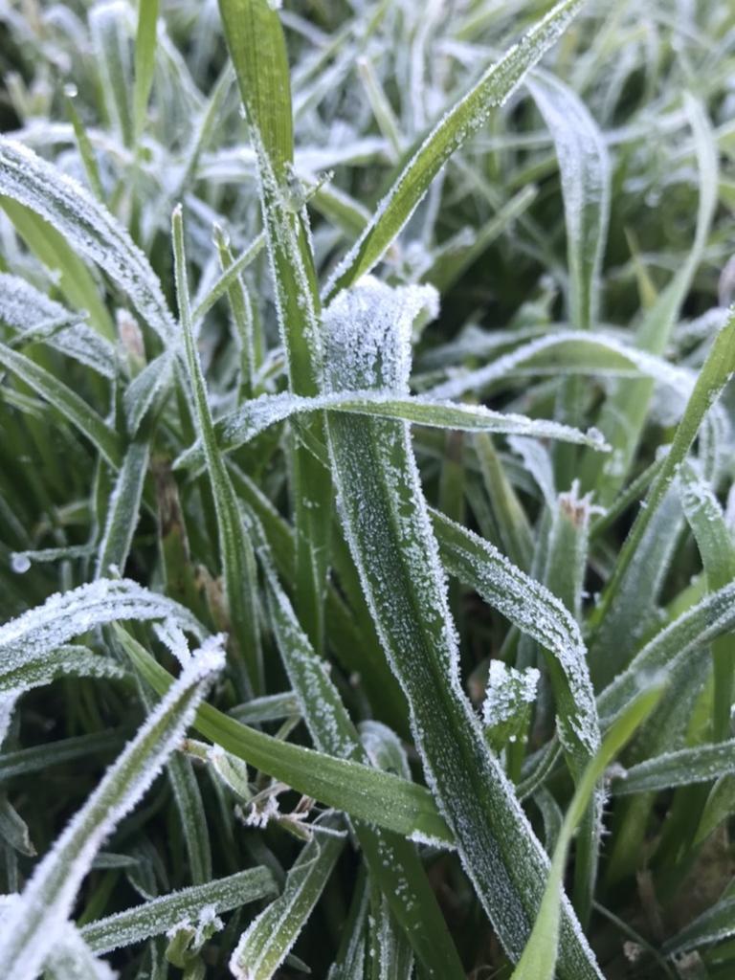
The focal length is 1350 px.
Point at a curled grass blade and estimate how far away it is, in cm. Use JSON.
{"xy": [315, 769], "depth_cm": 12.9}
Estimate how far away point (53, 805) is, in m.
0.159
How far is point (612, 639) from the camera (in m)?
0.159
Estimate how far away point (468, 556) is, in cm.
13.7
